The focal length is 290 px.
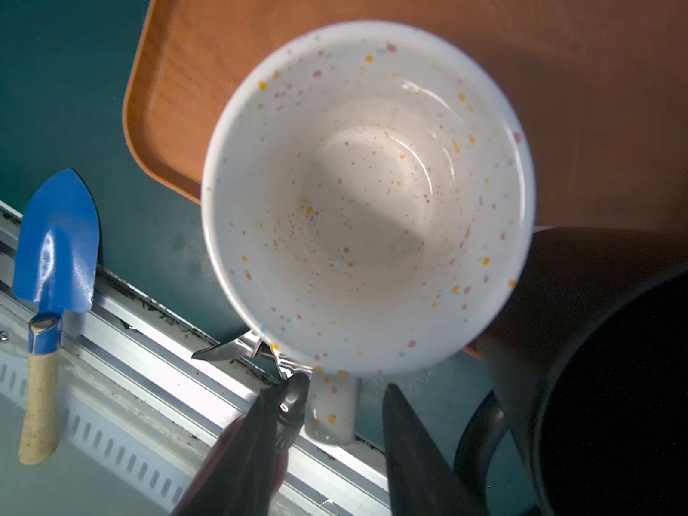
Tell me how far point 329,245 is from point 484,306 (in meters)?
0.103

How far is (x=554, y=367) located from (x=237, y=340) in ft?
0.549

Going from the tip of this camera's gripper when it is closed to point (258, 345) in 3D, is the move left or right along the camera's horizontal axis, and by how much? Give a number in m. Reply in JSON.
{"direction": "left", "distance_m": 0.048}

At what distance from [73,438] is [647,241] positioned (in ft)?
1.183

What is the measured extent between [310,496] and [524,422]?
0.631ft

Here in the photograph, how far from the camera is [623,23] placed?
0.471 ft

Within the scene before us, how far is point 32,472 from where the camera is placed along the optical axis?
9.36 inches

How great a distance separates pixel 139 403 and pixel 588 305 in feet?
0.893

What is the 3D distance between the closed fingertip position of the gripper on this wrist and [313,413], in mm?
6

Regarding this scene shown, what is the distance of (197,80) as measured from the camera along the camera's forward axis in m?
0.167

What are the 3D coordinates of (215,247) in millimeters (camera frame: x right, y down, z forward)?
(-39, -3, 85)

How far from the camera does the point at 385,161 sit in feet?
0.543

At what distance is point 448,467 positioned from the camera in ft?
0.223

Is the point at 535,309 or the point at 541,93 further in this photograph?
the point at 541,93

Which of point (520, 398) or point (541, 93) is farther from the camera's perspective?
point (541, 93)

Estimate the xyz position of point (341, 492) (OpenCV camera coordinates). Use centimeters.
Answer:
(-0.3, 15.2, 21.3)

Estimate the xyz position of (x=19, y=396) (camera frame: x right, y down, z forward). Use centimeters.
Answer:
(-26.8, 10.7, 22.7)

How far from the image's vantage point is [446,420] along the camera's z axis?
0.641ft

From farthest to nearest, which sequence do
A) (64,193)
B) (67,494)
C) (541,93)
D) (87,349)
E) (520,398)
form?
(67,494) → (87,349) → (64,193) → (541,93) → (520,398)

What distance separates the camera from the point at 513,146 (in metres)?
0.074

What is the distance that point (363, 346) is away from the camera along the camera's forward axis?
0.097 metres

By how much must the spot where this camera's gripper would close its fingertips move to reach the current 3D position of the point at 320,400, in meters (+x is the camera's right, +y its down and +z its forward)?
(0.000, 0.000, 0.003)

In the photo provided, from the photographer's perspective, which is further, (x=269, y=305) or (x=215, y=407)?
(x=215, y=407)

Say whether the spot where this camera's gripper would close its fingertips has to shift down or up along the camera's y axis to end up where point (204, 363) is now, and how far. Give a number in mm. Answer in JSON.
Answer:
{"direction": "down", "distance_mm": 25}

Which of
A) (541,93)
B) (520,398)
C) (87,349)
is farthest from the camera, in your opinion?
(87,349)

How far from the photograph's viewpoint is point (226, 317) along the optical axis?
196mm

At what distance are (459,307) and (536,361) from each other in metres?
0.022
